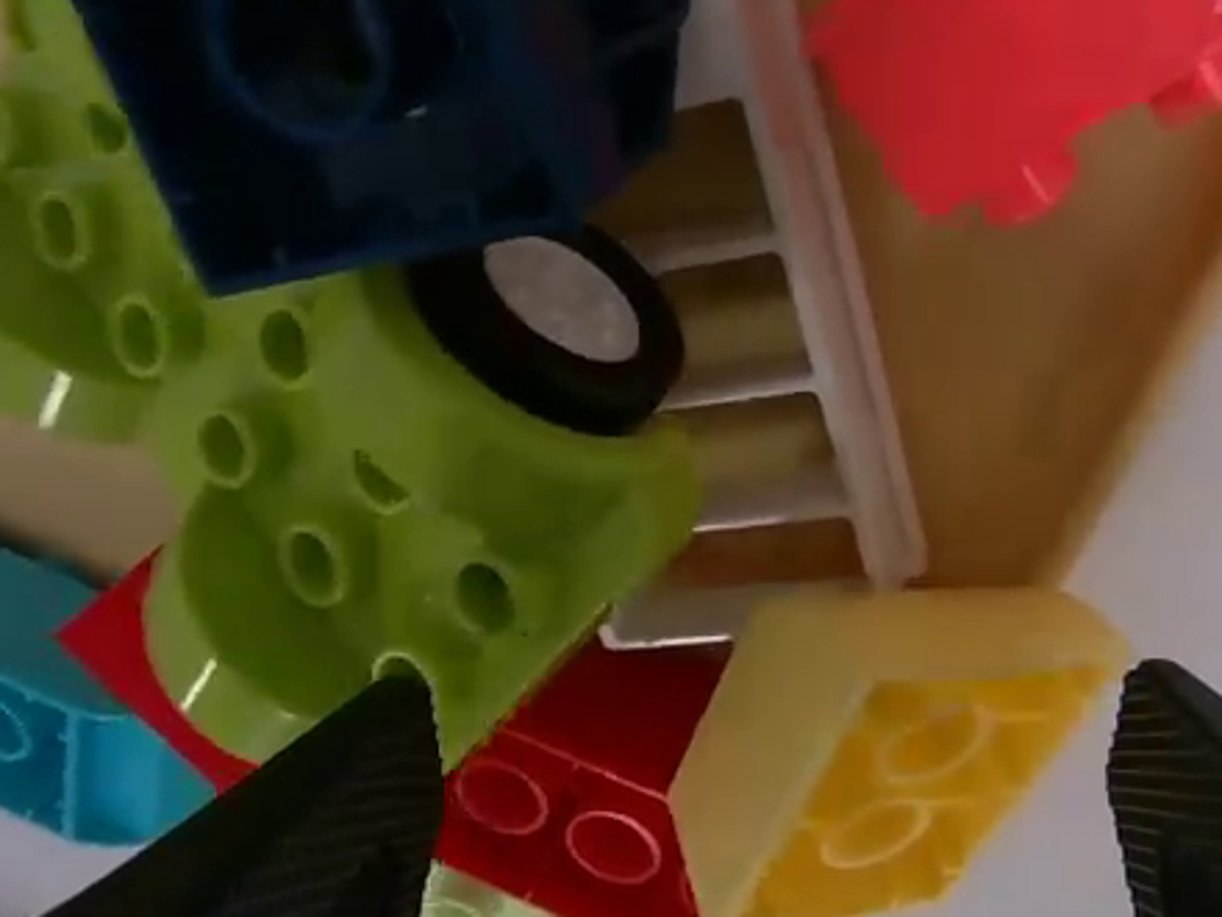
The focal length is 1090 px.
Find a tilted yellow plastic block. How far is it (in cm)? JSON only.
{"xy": [890, 773], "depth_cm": 10.8}
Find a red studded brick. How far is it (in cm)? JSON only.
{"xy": [615, 846], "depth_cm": 14.1}
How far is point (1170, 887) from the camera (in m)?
0.083
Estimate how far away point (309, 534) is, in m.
0.102
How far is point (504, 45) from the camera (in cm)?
7.2
